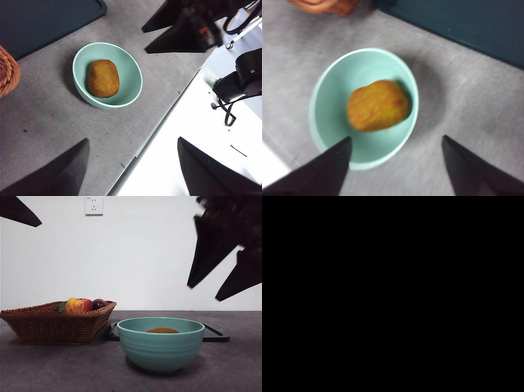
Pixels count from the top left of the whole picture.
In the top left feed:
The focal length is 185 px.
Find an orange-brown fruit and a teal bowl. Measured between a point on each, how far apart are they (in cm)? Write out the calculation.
Orange-brown fruit: at (103, 78), depth ≈ 30.9 cm
Teal bowl: at (133, 68), depth ≈ 34.7 cm
Offset in the image plane ≈ 5.5 cm
Depth offset = 34.7 − 30.9 = 3.8 cm
Total distance = √(offset in the image plane² + depth offset²) = √(5.5² + 3.8²) = 6.7 cm
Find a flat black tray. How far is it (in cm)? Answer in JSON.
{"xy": [41, 19], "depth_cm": 34.4}
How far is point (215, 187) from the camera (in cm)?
7.5
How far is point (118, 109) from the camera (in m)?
0.353
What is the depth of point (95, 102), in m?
0.283
